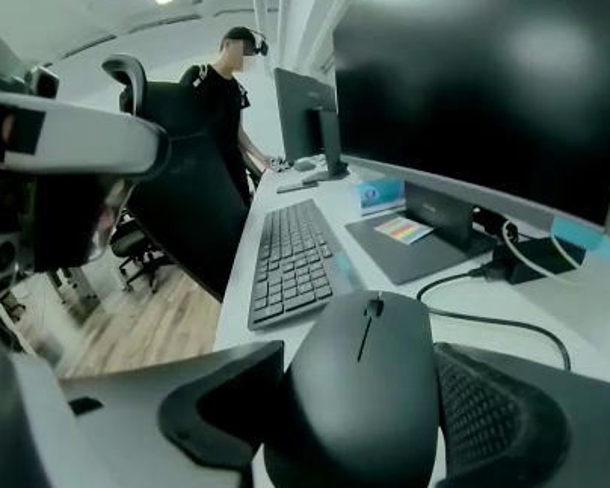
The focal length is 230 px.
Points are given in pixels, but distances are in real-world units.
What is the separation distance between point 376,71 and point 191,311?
5.878 feet

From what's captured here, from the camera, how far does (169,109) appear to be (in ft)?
1.490

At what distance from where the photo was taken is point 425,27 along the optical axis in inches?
6.00

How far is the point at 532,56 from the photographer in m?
0.070

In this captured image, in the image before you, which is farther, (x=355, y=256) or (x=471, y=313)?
(x=355, y=256)

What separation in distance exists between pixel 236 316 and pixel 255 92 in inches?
145.55

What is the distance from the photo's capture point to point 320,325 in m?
0.099

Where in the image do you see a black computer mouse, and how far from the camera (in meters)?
(361,402), 0.065 meters

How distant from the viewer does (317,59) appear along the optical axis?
82.45 inches

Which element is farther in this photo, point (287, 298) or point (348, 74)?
point (348, 74)

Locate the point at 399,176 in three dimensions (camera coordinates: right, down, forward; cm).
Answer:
(12.6, -9.3, 28.3)

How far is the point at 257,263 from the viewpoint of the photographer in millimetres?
375

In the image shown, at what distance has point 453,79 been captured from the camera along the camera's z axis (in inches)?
5.64

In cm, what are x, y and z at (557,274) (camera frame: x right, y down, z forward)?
(31.4, 4.4, 17.8)

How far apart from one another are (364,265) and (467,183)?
0.617 ft

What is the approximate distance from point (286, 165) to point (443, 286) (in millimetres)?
1407

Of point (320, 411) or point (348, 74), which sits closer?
point (320, 411)

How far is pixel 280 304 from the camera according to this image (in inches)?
10.32
